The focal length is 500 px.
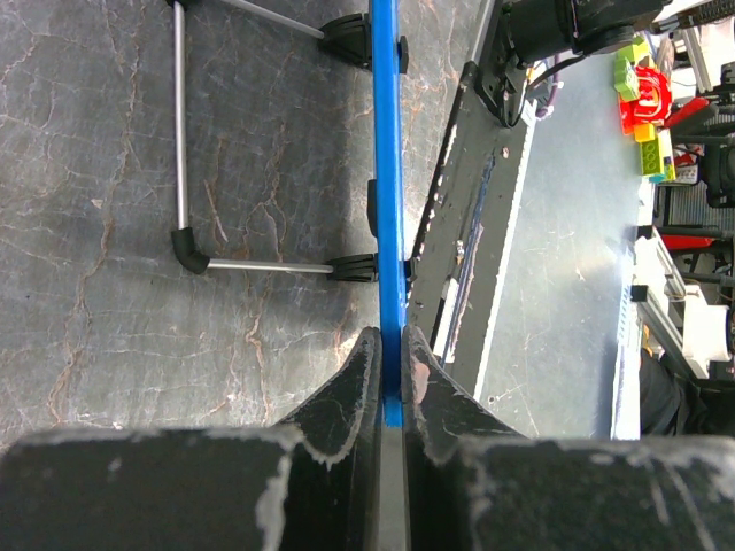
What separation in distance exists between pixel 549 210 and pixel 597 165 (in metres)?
0.19

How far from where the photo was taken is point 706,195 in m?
3.34

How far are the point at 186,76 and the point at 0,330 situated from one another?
0.497 feet

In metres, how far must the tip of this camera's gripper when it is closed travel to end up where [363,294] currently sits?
0.20

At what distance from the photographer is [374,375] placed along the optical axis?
0.358ft

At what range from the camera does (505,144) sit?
508 millimetres

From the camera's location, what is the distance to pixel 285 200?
1.016 feet

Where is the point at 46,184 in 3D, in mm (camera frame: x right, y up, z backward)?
(-139, 40, -222)

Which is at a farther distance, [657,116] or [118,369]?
[657,116]

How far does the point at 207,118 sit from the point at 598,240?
1.929 feet

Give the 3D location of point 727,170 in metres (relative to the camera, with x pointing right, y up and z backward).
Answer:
(2.389, 0.698, -3.124)

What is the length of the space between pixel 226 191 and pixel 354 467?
0.24m

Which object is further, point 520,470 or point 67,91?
point 67,91

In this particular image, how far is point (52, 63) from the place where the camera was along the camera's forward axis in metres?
0.23

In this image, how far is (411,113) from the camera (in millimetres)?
403

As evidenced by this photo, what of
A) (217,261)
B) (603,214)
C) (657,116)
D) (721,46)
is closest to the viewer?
(217,261)

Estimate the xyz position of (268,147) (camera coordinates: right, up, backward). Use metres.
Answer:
(-0.059, 0.077, -0.304)

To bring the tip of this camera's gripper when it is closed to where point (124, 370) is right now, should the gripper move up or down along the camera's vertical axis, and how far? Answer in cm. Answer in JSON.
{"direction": "down", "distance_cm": 2.6}

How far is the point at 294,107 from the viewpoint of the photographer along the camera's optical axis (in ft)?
1.05

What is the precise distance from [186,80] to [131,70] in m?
0.03

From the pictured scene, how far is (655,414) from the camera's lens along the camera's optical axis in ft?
3.10

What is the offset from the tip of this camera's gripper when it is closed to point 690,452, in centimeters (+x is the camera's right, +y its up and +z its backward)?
(1.7, 0.6, 11.3)

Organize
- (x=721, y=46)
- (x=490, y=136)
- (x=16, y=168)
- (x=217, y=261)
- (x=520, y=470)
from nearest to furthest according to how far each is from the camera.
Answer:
(x=520, y=470)
(x=16, y=168)
(x=217, y=261)
(x=490, y=136)
(x=721, y=46)

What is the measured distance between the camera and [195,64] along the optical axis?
0.897 feet

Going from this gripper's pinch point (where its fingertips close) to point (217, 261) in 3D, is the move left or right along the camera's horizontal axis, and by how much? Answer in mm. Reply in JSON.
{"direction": "left", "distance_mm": 88}

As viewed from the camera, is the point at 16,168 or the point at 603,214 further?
the point at 603,214

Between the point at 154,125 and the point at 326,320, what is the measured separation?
15.2cm
